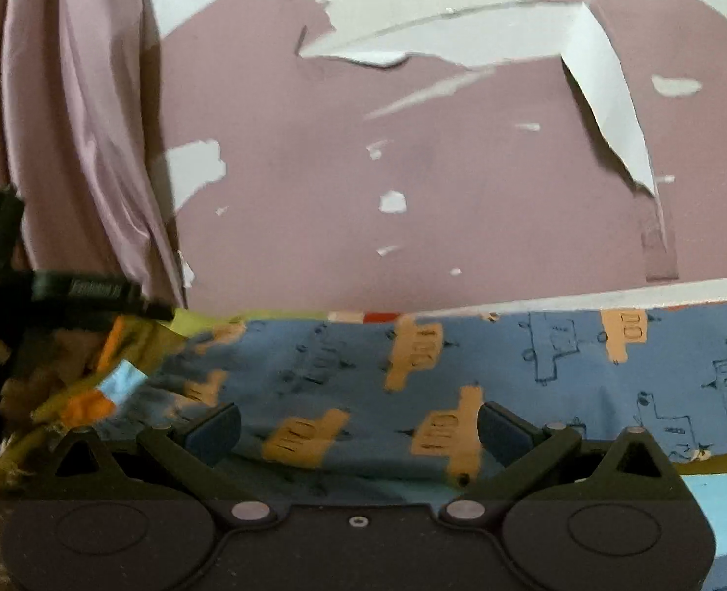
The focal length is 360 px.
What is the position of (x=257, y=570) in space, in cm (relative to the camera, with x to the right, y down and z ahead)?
(-1.5, 3.8, 3.9)

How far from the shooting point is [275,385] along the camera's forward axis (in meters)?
0.298

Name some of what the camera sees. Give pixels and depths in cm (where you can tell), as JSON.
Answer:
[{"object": "blue patterned pants", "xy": [526, 366], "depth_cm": 24.7}, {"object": "bed", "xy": [713, 508]}]

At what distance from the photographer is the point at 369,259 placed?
1.352ft

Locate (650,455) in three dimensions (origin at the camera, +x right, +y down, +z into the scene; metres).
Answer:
(0.070, 0.037, 0.062)

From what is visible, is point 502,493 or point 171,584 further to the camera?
point 502,493

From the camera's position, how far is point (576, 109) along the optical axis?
0.897ft

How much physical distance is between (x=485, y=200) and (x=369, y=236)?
131 millimetres

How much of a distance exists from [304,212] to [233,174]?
0.108 meters

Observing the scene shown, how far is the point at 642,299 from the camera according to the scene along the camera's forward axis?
295 mm

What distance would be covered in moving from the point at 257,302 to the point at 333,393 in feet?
0.830

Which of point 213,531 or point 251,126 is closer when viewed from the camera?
point 213,531

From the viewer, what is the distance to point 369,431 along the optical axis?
8.99 inches

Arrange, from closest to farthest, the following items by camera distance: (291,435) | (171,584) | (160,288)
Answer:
(171,584) → (291,435) → (160,288)

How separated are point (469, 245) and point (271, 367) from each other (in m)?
0.230

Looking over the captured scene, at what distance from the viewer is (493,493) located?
5.9cm

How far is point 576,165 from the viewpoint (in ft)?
0.973

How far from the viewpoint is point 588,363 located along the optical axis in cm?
22.6
